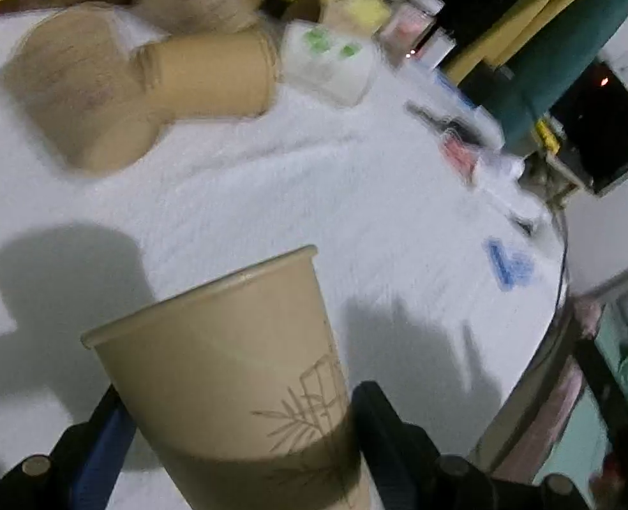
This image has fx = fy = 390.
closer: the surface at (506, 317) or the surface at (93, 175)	the surface at (93, 175)
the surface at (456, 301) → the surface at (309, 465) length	25.7cm
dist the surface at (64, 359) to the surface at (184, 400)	10.2cm
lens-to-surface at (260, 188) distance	25.4cm
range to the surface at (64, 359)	14.1cm
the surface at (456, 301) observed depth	31.4cm
